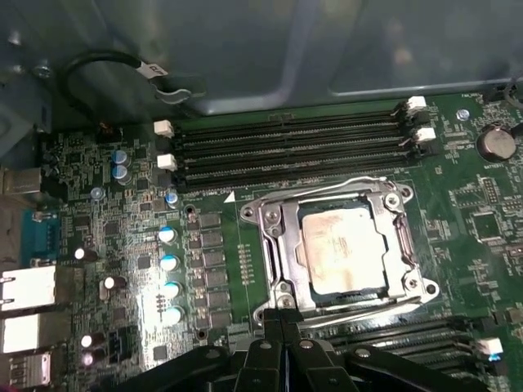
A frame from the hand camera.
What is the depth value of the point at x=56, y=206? ~0.177 meters
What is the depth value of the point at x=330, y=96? ~0.199 meters
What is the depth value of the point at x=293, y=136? ~0.194 meters
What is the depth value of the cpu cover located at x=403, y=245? ~0.178 meters
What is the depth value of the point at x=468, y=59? ~0.182 meters
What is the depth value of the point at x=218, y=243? ~0.171 meters
